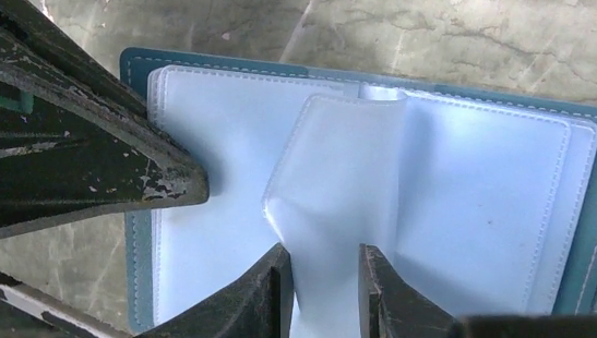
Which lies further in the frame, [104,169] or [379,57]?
[379,57]

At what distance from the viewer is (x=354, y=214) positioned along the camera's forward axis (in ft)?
0.465

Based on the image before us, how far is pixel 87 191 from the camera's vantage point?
135mm

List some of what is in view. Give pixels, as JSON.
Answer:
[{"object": "clear pocket leaf", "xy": [326, 266]}]

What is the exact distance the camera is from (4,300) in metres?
0.272

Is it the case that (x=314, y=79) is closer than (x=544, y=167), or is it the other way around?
(x=544, y=167)

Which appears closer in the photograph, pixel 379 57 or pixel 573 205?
pixel 573 205

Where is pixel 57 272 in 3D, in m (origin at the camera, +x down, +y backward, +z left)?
(0.052, -0.248, 0.121)

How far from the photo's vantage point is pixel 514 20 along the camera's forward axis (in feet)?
0.437

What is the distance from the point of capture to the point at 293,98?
0.480 feet

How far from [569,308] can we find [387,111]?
8.3cm

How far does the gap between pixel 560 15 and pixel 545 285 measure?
7.9 centimetres

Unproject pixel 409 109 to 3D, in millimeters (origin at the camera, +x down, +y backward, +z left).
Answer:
(-18, -145, -34)

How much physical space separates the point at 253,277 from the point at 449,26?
9.3 centimetres

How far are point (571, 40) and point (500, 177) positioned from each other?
42 millimetres

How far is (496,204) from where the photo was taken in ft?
0.448

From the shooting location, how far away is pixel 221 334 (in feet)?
0.253

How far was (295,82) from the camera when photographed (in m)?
0.147
